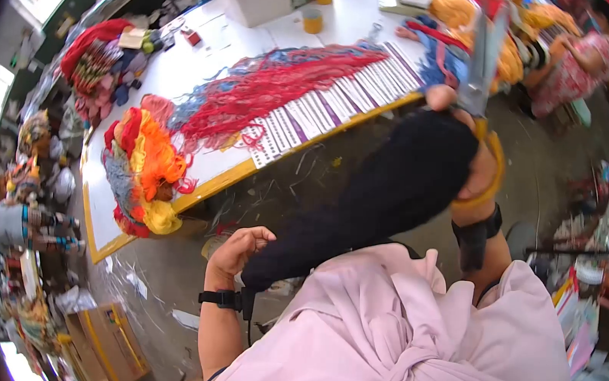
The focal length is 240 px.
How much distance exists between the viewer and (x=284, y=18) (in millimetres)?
851

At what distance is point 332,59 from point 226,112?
42.2 centimetres

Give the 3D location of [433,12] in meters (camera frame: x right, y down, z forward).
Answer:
(0.540, -0.765, 0.672)

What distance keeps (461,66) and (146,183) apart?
4.150 feet

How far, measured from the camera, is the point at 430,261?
0.437m

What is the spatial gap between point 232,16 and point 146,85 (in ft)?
1.855

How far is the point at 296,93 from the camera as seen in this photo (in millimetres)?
752

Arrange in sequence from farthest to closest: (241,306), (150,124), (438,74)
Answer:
1. (150,124)
2. (438,74)
3. (241,306)

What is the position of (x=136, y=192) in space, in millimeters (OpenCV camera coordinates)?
(-590, 11, 671)

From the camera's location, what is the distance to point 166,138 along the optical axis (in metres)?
0.803

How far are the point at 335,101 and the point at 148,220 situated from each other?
77.5cm

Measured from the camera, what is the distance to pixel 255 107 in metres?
0.751

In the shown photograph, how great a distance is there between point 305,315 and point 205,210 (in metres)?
1.344

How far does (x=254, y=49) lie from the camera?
2.762ft

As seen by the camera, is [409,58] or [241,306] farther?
[409,58]

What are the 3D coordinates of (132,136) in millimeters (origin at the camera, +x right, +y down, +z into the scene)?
(-645, -193, 688)

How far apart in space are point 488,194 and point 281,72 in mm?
773

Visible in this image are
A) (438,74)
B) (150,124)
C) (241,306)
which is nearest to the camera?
(241,306)

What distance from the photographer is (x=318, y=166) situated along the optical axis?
53.17 inches

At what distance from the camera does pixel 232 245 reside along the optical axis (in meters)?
0.381

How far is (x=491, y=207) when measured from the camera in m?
0.224
